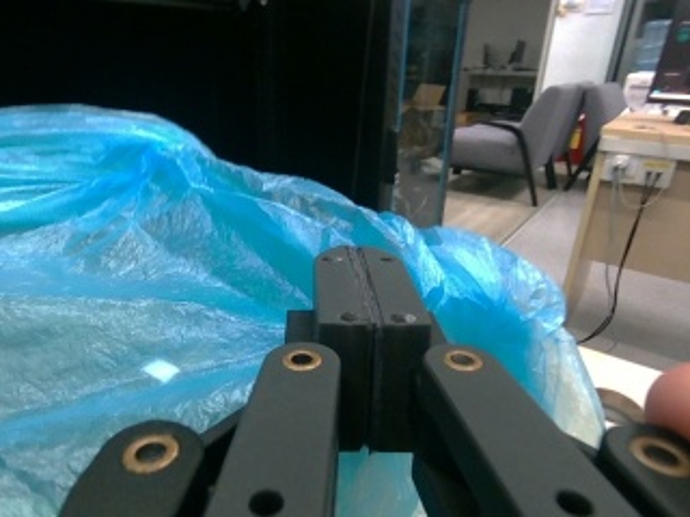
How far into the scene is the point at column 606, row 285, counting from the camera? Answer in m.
About 2.107 meters.

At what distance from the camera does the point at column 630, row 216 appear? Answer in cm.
Its depth is about 143.8 centimeters.

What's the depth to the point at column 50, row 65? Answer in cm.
Maybe 99.1 centimeters.

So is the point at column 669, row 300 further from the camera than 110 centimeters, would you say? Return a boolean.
true

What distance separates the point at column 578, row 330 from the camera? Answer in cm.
Looks like 178.3 centimeters.

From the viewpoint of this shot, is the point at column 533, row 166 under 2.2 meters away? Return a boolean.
false

